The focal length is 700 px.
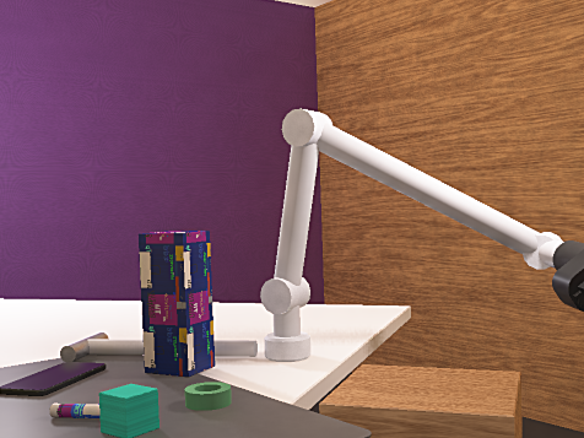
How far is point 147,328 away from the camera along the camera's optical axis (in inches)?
38.54

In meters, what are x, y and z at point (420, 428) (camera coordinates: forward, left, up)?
(2.001, -0.370, -0.605)

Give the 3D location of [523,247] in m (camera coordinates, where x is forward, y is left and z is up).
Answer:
(1.073, -0.355, -0.044)

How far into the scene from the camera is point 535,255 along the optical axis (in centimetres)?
107.5

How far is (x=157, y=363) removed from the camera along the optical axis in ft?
3.19

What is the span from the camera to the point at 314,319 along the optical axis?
1.40 m

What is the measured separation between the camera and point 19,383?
91.8 cm

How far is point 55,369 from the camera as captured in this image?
3.245 ft

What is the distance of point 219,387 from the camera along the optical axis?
830 millimetres

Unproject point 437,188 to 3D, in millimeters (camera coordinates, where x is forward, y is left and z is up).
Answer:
(1046, -217, 45)

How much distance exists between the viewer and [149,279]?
975mm

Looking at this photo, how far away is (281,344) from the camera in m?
1.03
